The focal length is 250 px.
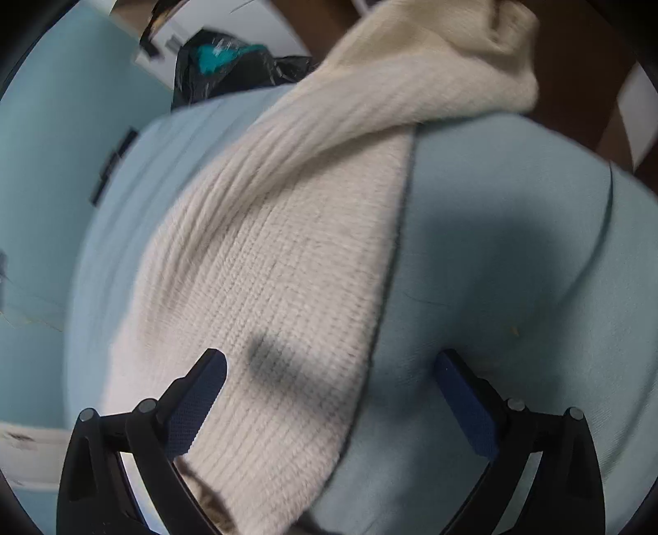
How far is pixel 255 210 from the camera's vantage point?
0.497ft

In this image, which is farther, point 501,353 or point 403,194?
point 403,194

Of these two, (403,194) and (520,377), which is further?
(403,194)

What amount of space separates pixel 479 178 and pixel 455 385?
0.398 ft

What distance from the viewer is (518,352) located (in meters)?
0.096

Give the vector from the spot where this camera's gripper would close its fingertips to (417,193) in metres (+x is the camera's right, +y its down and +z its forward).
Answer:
(0.051, -0.090, 0.009)

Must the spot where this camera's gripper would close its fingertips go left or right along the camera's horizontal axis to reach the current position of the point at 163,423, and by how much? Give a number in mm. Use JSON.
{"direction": "left", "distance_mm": 52}

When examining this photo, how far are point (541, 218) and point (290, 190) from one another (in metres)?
0.157

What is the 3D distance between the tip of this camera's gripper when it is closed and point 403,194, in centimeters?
9.9

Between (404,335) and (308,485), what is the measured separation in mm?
99

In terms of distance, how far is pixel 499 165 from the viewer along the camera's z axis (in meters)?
0.126

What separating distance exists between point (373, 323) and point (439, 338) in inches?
1.33

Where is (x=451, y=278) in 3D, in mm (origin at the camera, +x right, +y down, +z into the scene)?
(61, -3, 119)

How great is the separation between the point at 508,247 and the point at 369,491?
0.150 meters

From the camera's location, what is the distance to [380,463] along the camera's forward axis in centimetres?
10.4

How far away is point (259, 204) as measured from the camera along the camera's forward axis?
0.496 ft

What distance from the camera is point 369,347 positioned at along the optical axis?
4.75 inches

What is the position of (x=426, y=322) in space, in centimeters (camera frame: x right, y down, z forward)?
(4.7, 1.9, 11.7)

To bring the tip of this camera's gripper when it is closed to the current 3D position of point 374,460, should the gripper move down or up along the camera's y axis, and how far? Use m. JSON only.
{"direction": "down", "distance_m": 0.053}

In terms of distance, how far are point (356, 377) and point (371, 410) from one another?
0.019m

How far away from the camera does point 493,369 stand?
99 millimetres

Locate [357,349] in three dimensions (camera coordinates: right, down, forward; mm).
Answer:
(13, 31, 119)

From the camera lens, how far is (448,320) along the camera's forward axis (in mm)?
114

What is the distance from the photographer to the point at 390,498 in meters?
0.095
